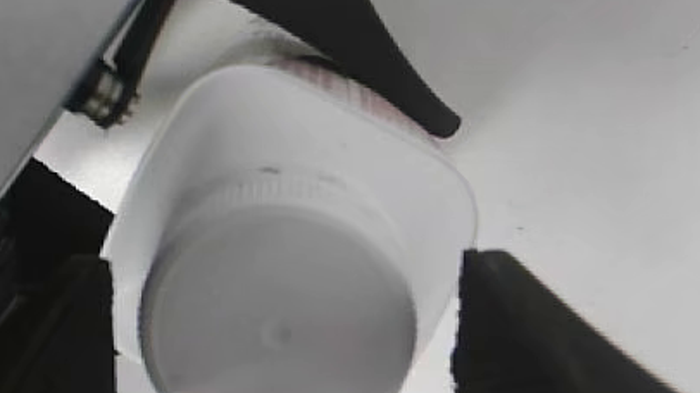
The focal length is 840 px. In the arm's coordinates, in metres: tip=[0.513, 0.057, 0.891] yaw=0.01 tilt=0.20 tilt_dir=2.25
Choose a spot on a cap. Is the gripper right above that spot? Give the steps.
Cap: at (273, 336)
Where the gripper would land: (287, 316)
Error right in the image ≈ -0.002 m
Error up in the image ≈ -0.003 m
Image right, in the arm's axes = (cos(yaw), sin(yaw)) = (cos(0.01), sin(0.01)) = (1.000, 0.010)
Image up, in the arm's axes = (-sin(yaw), cos(yaw)) = (-0.010, 1.000)
Move = error right × image right + error up × image up = -0.002 × (1.000, 0.010) + (-0.003) × (-0.010, 1.000) = (-0.002, -0.003) m
Target = tip + move = (0.513, 0.057) + (-0.002, -0.003) = (0.511, 0.054) m
Length of the move = √((-0.002)² + (-0.003)²) = 0.004 m
Lined up (within 0.02 m)? 0.004 < 0.02, so yes
